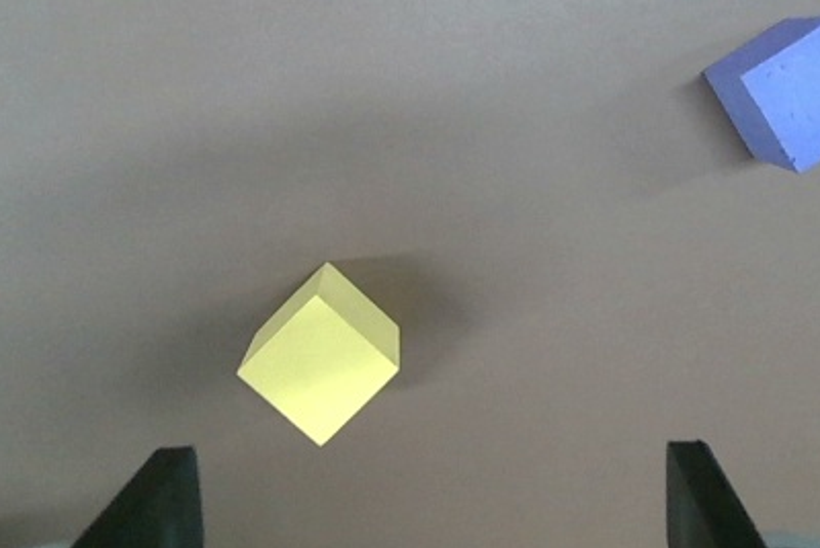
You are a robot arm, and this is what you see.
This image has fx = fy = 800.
Suppose the gripper slides to the right. Is it moving away from the small blue matte foam cube located at (x=796, y=89)? (Y/N)
N

Vertically in the image, from the small blue matte foam cube located at (x=796, y=89) to the yellow cube located at (x=326, y=351): up or down?
down

Which way must the small blue matte foam cube located at (x=796, y=89) move to reach the yellow cube located at (x=326, y=351), left or right?
left

i'm wondering: would 49 centimetres forward leave the fingertips short of the yellow cube located at (x=326, y=351)? (Y/N)
N

